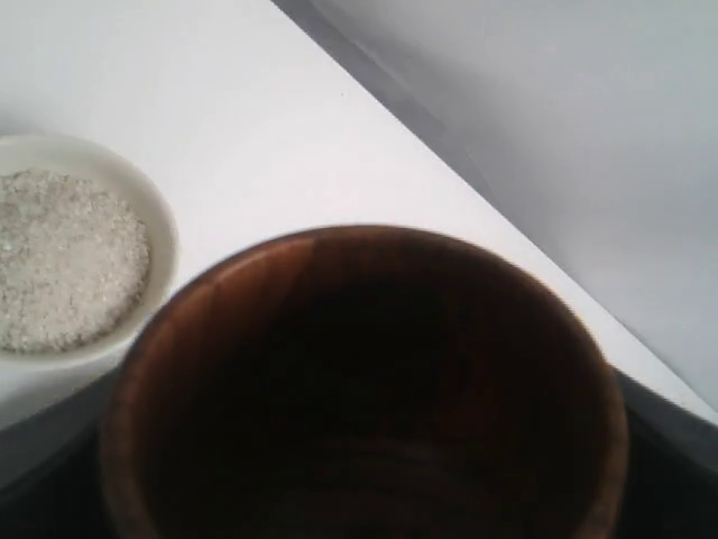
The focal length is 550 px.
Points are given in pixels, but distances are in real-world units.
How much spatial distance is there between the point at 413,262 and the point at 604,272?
0.573 metres

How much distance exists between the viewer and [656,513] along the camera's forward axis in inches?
2.93

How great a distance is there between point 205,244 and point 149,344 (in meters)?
0.306

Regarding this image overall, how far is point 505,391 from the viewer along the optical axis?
0.103 metres

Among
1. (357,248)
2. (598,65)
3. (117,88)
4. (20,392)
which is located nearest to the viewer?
(357,248)

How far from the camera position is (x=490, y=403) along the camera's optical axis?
108 millimetres

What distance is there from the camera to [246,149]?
1.363ft

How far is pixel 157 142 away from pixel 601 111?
358 millimetres

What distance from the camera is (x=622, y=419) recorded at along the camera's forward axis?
3.10 inches

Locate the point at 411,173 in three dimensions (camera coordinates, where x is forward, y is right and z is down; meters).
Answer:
(0.492, 0.047, -0.066)

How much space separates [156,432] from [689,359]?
0.712 m

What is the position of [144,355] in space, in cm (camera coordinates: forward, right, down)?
(8.2, -3.1, 1.6)

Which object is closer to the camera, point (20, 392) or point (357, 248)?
point (357, 248)

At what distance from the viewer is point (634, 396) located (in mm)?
84

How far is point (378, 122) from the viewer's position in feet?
1.604

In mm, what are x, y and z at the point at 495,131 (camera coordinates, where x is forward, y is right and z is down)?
(543, 134, -113)

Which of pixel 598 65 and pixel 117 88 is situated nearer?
pixel 117 88

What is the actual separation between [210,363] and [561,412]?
0.194 feet

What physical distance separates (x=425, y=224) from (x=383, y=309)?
0.381 metres

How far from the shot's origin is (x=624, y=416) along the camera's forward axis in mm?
79

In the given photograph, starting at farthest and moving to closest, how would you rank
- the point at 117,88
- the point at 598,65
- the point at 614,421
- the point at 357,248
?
the point at 598,65 > the point at 117,88 > the point at 357,248 > the point at 614,421

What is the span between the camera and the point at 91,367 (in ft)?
1.038
